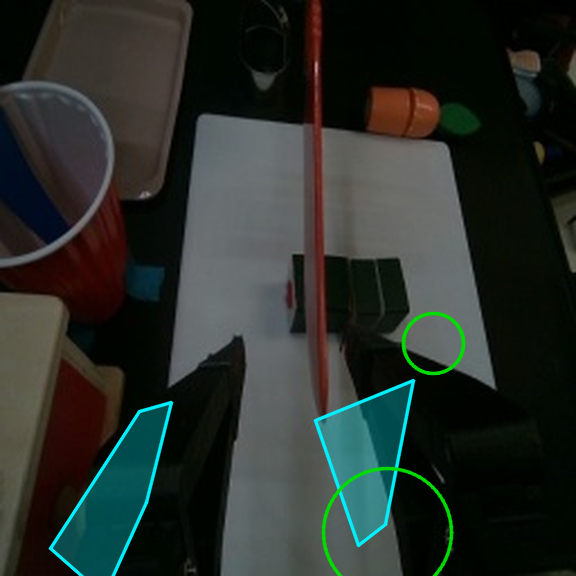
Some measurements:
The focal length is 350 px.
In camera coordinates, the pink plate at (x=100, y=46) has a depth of 40.4 centimetres.
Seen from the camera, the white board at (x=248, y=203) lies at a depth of 36.0 centimetres.
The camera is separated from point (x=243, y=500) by 27.5 centimetres.
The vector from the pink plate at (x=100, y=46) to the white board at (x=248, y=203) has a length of 23.8 centimetres.
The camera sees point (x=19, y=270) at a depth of 20.4 centimetres.
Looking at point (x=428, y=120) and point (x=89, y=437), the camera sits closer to point (x=89, y=437).
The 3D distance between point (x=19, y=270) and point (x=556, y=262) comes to 49.2 centimetres.
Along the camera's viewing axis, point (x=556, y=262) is 38.2 centimetres out.
